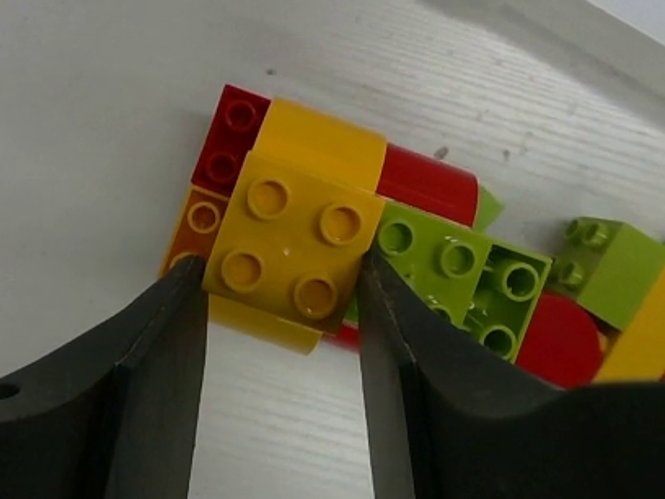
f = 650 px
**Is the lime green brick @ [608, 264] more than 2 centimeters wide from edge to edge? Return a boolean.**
true

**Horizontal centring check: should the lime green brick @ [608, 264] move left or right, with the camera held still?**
left

